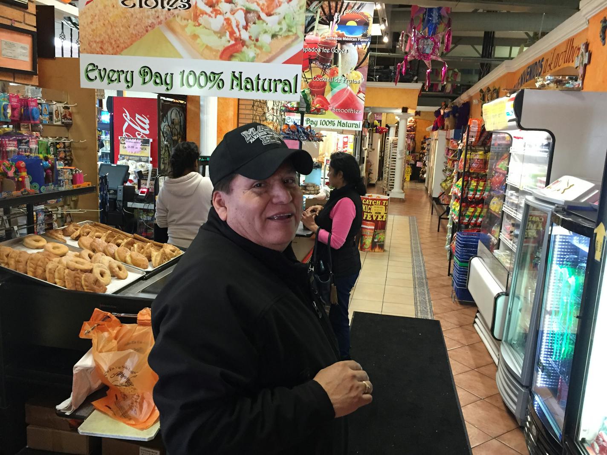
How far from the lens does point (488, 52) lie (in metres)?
11.4

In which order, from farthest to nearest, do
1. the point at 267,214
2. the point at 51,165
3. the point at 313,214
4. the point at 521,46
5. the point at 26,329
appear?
the point at 521,46 → the point at 313,214 → the point at 51,165 → the point at 26,329 → the point at 267,214

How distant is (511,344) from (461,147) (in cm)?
631

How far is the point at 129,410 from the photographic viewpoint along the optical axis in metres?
2.19

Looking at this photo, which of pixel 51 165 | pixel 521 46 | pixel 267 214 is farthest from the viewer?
pixel 521 46

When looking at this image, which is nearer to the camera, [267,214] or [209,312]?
[209,312]

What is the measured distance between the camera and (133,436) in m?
2.07

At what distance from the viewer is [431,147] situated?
1986cm

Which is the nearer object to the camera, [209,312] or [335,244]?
[209,312]

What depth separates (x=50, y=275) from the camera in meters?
2.52

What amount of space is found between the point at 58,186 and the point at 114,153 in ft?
16.6

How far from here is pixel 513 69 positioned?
8.21 meters

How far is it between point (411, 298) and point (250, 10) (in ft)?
14.4

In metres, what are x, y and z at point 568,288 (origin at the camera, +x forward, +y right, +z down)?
(2.75, 1.63, 0.37)

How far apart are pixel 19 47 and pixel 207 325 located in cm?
342

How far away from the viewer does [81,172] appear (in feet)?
12.1

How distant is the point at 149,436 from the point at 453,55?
15.7 metres

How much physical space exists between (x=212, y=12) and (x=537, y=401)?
2966mm

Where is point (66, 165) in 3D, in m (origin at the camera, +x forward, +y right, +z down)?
(3.89, -2.07, -0.54)

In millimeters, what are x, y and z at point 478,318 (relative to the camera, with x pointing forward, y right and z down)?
(4996, 1960, 1024)

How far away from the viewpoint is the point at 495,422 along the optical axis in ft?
10.8

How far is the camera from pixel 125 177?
6.52 metres

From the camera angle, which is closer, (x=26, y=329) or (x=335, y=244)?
(x=26, y=329)
